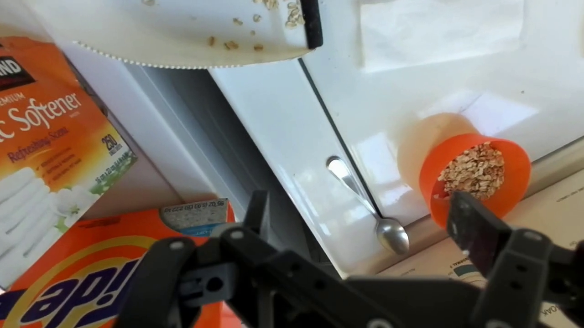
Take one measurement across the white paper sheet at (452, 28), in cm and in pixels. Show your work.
Actual size ≈ 17.0 cm
Opposite edges: (361, 38), (522, 22)
Apparent size = √((522 - 361)² + (38 - 22)²) = 162 px
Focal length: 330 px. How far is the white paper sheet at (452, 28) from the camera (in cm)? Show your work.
Depth = focal length · actual size / apparent size = 330 · 17.0 / 162 = 34.6 cm
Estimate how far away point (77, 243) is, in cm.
33.4
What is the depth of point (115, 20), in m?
0.28
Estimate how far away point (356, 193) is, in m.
0.41
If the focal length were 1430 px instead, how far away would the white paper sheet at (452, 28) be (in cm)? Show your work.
Depth = focal length · actual size / apparent size = 1430 · 17.0 / 162 = 150.1 cm
